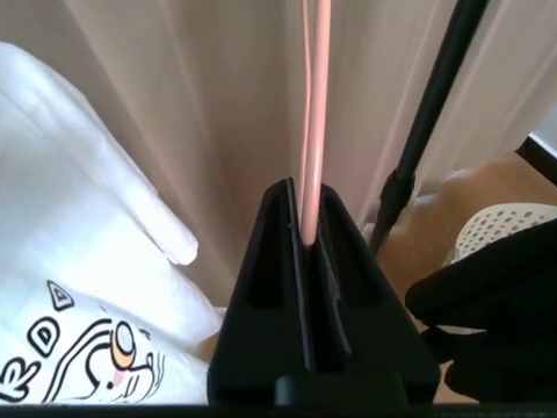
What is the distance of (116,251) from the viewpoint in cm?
40.5

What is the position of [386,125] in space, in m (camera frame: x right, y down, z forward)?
(0.222, -0.170, 0.781)

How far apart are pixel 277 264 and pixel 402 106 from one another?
726mm

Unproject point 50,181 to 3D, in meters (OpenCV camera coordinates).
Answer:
(-0.186, -0.022, 0.306)

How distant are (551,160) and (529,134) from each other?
0.120m

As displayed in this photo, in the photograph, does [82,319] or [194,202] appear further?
[194,202]

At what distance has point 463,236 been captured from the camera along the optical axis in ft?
3.364

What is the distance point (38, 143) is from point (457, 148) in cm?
115.6

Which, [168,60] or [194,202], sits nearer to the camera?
[168,60]

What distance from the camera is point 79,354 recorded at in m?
0.352

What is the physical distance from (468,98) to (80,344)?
3.066ft

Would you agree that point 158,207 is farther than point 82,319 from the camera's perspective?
Yes

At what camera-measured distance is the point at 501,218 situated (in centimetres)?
103.0

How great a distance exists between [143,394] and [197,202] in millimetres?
286

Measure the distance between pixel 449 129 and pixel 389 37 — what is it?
1.681ft

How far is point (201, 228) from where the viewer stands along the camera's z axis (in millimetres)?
654

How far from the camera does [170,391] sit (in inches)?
21.06

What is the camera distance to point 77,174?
1.080 feet

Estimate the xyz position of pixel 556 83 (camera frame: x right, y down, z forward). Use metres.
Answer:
(0.816, -0.370, 1.124)

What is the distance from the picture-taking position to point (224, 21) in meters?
0.422

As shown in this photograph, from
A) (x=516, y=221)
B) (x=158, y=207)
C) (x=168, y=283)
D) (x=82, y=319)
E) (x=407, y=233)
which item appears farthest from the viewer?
(x=407, y=233)

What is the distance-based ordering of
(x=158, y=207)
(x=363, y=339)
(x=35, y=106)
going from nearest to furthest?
1. (x=363, y=339)
2. (x=35, y=106)
3. (x=158, y=207)

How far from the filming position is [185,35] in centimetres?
44.5
